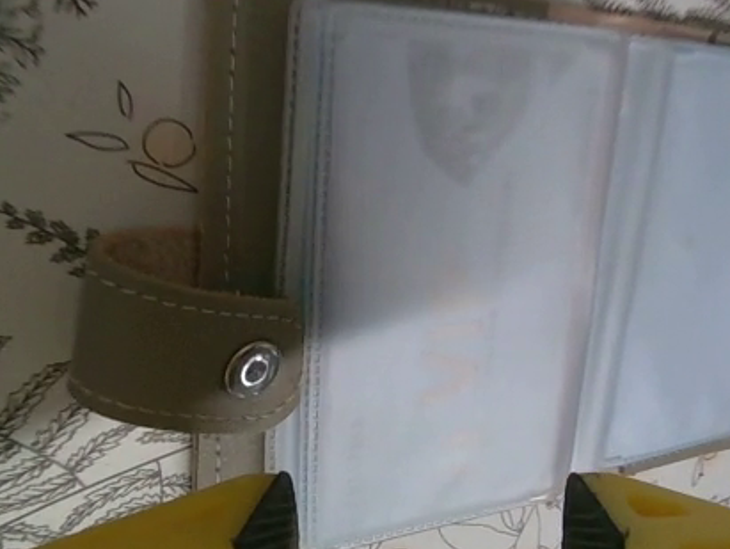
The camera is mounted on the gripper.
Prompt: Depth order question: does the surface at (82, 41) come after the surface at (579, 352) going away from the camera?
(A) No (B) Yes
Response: A

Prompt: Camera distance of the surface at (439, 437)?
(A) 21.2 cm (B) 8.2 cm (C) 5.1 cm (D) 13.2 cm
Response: D

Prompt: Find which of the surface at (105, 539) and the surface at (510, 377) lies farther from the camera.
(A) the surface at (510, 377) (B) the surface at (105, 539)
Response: A

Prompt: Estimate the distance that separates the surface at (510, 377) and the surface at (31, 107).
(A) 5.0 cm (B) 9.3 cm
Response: B

